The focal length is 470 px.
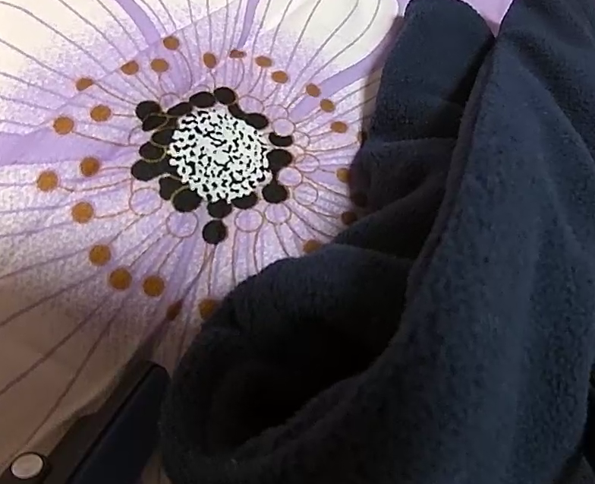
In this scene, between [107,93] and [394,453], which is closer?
[394,453]

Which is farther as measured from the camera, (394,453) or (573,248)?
(573,248)

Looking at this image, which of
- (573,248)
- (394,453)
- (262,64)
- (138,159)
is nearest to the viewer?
(394,453)

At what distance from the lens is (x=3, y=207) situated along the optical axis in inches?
4.01

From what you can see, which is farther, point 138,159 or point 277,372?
point 138,159

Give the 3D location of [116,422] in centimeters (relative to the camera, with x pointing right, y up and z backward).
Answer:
(-3.8, -3.6, -8.5)

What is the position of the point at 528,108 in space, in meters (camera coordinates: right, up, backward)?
(0.063, 0.037, -0.113)

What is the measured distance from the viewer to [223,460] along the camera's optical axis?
0.082m

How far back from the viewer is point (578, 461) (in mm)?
80

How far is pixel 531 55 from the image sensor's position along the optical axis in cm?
13.8

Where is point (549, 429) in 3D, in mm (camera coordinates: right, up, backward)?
(49, -38, -78)

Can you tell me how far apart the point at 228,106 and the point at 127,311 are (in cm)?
7.1

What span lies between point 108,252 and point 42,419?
44 millimetres

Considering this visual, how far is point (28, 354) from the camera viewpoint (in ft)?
0.308

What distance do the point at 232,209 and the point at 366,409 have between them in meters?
0.075

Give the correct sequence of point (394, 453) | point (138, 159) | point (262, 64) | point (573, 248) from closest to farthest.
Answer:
1. point (394, 453)
2. point (573, 248)
3. point (138, 159)
4. point (262, 64)

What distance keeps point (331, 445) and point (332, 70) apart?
0.454ft

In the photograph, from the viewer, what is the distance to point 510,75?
0.124 metres

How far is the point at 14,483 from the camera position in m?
0.064

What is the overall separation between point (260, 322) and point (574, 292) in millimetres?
69

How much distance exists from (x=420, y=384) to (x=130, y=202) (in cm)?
8.7

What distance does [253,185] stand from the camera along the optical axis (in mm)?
137

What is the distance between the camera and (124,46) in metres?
0.133
